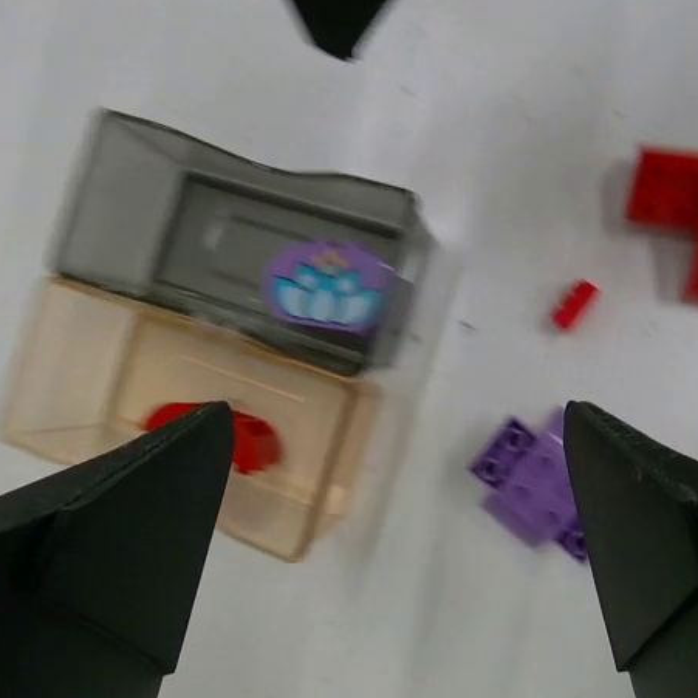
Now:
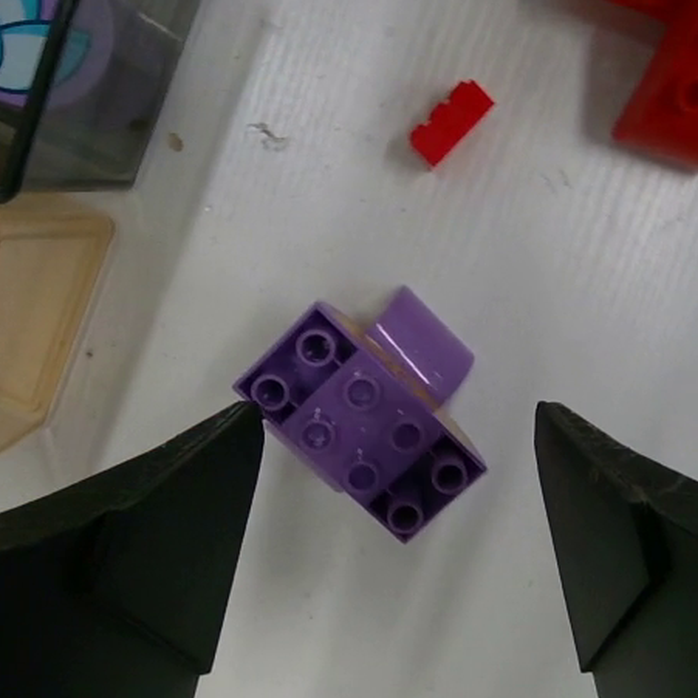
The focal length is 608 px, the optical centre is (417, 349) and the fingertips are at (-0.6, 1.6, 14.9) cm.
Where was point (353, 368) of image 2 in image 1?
[536, 450]
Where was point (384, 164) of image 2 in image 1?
[536, 333]
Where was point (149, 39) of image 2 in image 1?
[404, 288]
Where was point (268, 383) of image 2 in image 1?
[488, 464]
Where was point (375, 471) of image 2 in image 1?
[557, 514]
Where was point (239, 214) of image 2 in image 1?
[453, 374]
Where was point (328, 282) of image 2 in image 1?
[509, 407]
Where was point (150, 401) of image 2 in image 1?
[406, 496]
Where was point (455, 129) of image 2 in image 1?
[577, 307]
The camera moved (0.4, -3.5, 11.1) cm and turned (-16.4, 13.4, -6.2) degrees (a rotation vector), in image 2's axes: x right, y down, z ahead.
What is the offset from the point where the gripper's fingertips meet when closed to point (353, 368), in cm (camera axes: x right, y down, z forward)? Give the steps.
Same point in image 1: (536, 450)
Lens distortion: small
With the camera's turn undone = (536, 450) rotated by (16.4, -13.4, 6.2) degrees = (389, 278)
Disparity in y = 278 - 368 = -90 px
Pixels from centre = 278 - 349 = -71 px
Depth = (focal length * move down - pixels from centre * move ahead) / disparity = (608 * (-3.5) - (-71) * 11.1) / (-90) = (-2128 - (-788.1)) / (-90) = -1339.9 / (-90) = 14.9 cm
Right of the camera = (x - centre x) * depth / focal length = (353 - 417) * 14.9 / 608 = -1.6 cm
Down from the camera = (y - centre y) * depth / focal length = (368 - 349) * 14.9 / 608 = 0.5 cm
Offset = (right, down, depth) - fingertips = (-1.6, 0.5, 14.9) - (-0.6, 1.6, 14.9) = (-1.0, -1.1, 0.0) cm
Is that point where the fingertips would close? maybe
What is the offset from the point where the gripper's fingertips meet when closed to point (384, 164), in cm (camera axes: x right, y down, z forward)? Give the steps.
Same point in image 1: (536, 333)
Lens distortion: small
With the camera's turn undone = (536, 333) rotated by (16.4, -13.4, 6.2) degrees = (405, 160)
Disparity in x = 405 - 384 = 21 px
Pixels from centre = 405 - 417 = -12 px
Depth = (focal length * move right - pixels from centre * move ahead) / disparity = (608 * 0.4 - (-12) * 11.1) / 21 = (243.2 - (-133.2)) / 21 = 376.4 / 21 = 17.9 cm
Right of the camera = (x - centre x) * depth / focal length = (384 - 417) * 17.9 / 608 = -1.0 cm
Down from the camera = (y - centre y) * depth / focal length = (164 - 349) * 17.9 / 608 = -5.4 cm
Offset = (right, down, depth) - fingertips = (-1.0, -5.4, 17.9) - (-0.6, 1.6, 14.9) = (-0.4, -7.0, 3.0) cm
Is that point where the fingertips would close? no
